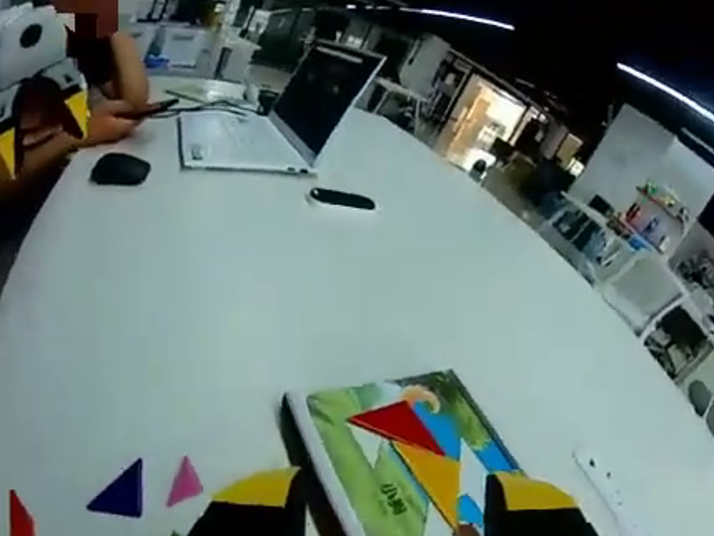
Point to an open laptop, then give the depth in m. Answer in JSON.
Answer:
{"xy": [277, 119], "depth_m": 0.810}

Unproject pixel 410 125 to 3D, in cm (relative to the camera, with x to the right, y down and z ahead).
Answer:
(81.6, -235.4, 540.2)

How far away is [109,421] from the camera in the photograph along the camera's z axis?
0.625 feet

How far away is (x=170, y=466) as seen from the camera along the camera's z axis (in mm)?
187

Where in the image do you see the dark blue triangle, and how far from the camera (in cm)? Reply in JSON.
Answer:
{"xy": [119, 490], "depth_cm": 15.6}

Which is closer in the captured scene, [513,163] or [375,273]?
[375,273]

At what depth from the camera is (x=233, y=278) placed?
1.186 ft

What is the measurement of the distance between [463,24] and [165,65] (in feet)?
15.931

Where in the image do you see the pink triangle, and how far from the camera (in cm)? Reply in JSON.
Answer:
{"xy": [183, 481], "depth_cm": 18.2}

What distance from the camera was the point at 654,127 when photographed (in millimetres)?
3296

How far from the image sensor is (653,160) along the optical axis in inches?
133.19

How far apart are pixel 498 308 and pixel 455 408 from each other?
0.902 feet

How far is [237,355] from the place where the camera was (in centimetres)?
28.5

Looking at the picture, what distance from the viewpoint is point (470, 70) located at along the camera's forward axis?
15.756ft

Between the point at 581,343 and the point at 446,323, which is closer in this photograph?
the point at 446,323

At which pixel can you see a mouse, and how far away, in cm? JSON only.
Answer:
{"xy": [120, 168], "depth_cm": 42.3}

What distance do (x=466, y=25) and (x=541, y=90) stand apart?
1.573 meters

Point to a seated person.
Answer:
[123, 70]

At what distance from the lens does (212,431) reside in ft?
0.726

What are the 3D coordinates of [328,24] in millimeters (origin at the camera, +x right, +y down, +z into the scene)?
(-569, -4011, 4743)

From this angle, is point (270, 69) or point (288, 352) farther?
point (270, 69)

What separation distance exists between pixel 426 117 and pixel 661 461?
571.3 cm

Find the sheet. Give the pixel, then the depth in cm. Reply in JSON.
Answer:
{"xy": [415, 493], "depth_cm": 20.8}
